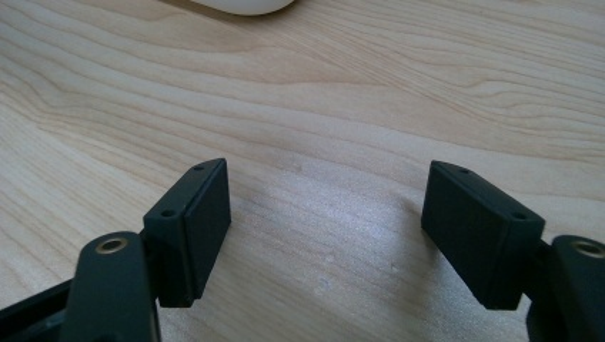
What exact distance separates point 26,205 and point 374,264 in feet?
0.39

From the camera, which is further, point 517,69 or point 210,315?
point 517,69

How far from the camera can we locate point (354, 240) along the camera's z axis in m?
0.10

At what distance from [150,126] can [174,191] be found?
0.06m

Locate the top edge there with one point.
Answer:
(236, 4)

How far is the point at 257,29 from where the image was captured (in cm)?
15.1

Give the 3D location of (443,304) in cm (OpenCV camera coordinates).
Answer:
(4.2, 4.0, 9.2)

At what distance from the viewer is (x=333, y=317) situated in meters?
0.09

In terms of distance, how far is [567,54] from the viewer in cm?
14.4

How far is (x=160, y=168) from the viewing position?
0.11m

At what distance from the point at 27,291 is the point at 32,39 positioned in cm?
12.2

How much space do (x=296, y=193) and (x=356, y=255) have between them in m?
0.03

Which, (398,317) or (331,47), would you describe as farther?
(331,47)

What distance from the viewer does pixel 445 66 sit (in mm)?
140

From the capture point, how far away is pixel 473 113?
0.13 metres

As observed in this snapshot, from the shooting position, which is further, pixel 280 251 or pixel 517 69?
pixel 517 69

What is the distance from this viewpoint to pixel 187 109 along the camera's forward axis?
12.7 centimetres

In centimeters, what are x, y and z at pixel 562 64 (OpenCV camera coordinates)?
(11.9, -4.9, 14.1)
